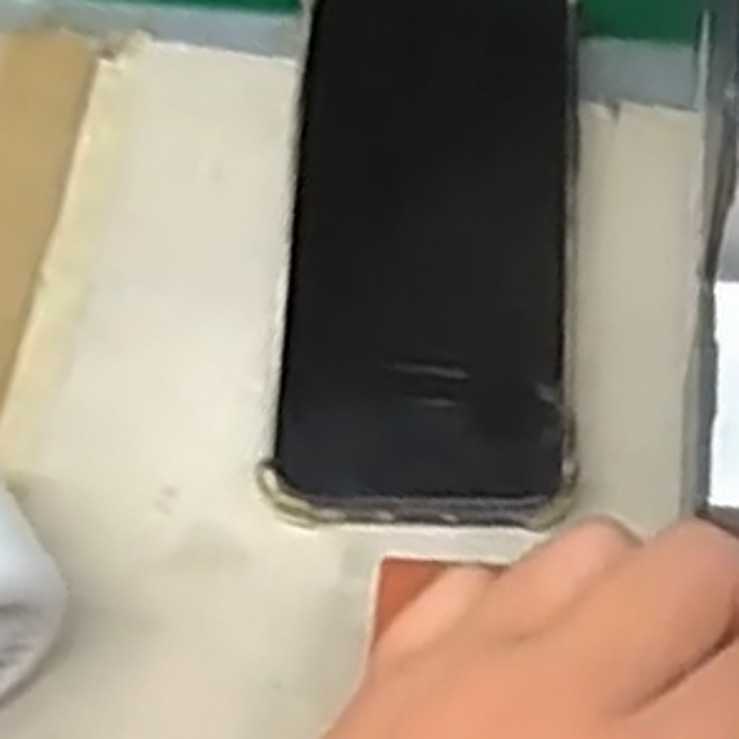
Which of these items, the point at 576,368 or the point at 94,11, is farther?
the point at 94,11

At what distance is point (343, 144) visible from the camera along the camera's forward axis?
48.2 cm

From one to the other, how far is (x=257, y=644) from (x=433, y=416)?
0.236 feet

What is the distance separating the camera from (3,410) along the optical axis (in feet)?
1.586

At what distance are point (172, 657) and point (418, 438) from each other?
81mm

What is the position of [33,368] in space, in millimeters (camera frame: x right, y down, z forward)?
(-91, -1, 487)

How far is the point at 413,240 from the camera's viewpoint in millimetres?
476

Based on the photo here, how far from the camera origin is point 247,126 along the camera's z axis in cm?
49.7

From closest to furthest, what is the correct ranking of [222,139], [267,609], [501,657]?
[501,657], [267,609], [222,139]

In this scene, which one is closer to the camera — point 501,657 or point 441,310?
point 501,657

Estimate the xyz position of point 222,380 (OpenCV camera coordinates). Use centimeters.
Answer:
(-3.9, 0.3, 47.3)

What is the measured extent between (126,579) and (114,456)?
0.034 metres

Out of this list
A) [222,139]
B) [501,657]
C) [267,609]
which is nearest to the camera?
[501,657]

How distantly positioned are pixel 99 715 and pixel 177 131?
0.162m

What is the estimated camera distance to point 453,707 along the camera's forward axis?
1.157 feet

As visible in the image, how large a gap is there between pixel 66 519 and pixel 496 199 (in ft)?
0.463

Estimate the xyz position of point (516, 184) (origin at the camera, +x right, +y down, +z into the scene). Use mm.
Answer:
(40, -51, 480)

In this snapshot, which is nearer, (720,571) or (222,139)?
(720,571)

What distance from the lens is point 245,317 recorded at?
478 millimetres

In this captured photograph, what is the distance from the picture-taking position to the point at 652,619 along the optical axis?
357 mm

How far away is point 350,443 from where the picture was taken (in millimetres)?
461

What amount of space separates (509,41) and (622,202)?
0.057 metres

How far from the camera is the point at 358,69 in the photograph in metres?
0.487
